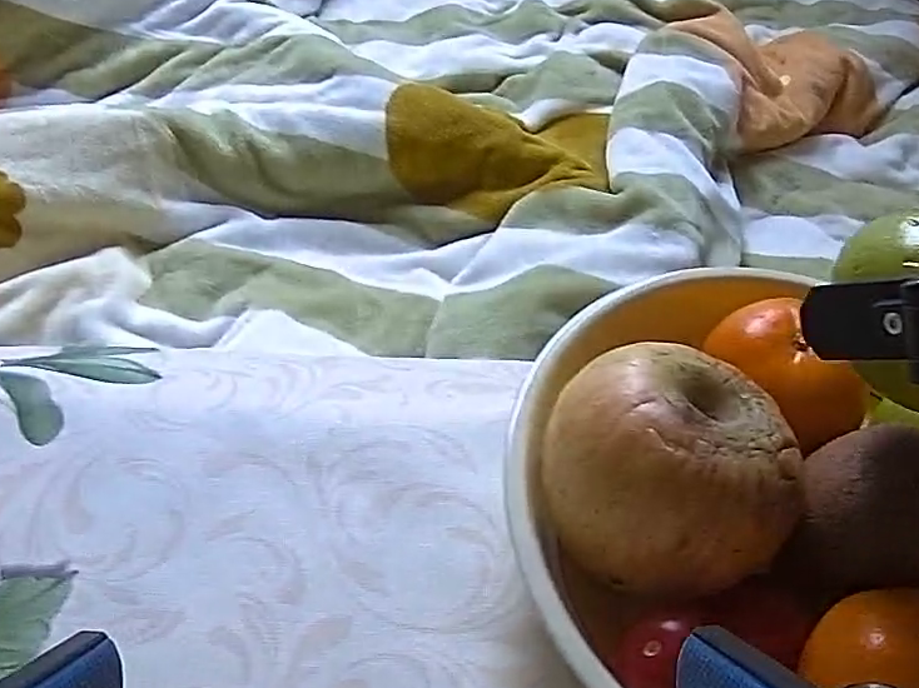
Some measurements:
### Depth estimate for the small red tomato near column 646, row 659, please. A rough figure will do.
The depth is 0.21 meters.

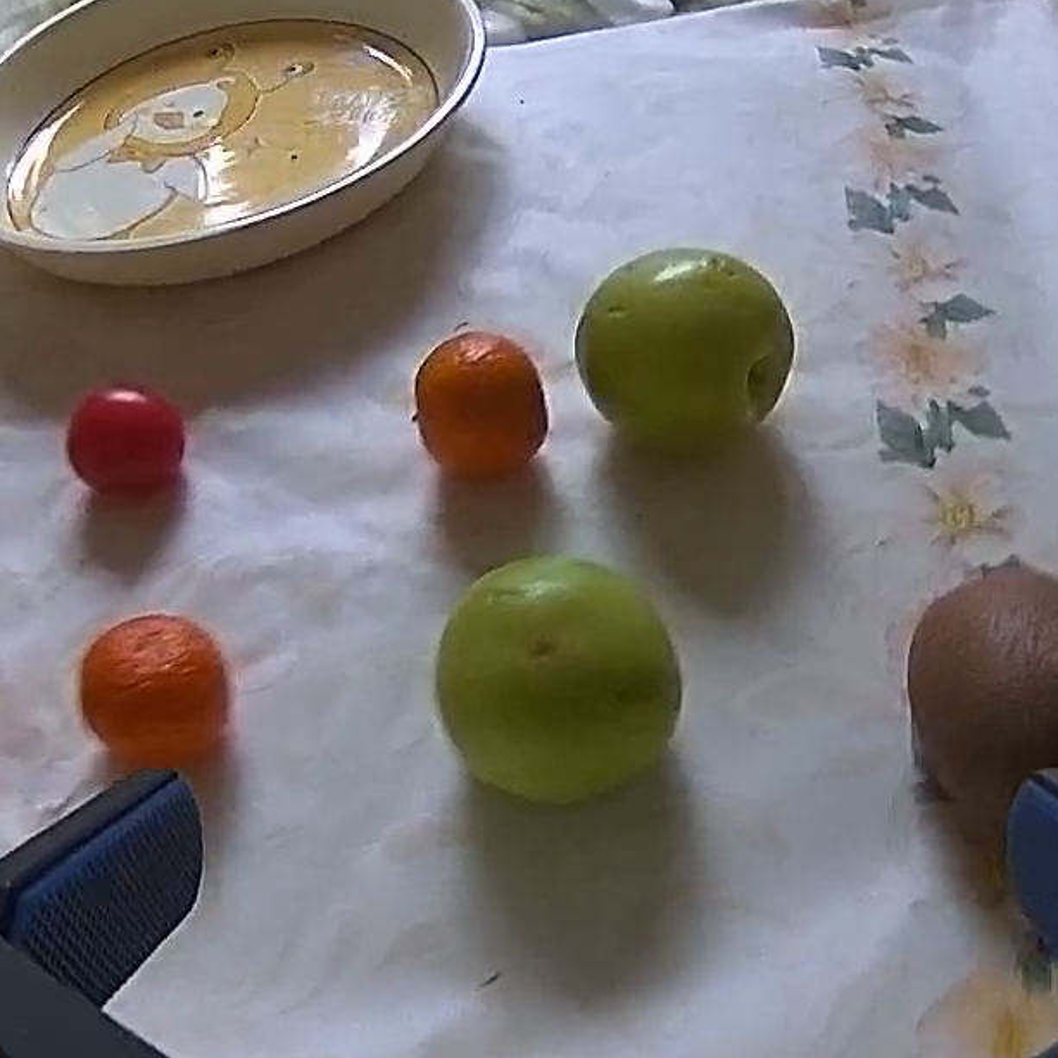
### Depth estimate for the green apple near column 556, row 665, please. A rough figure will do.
The depth is 0.24 meters.

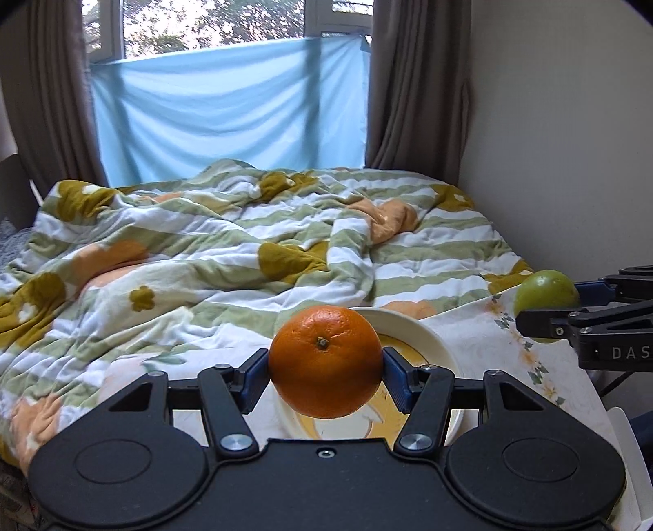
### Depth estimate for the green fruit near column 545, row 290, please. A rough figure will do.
The depth is 0.16 meters.

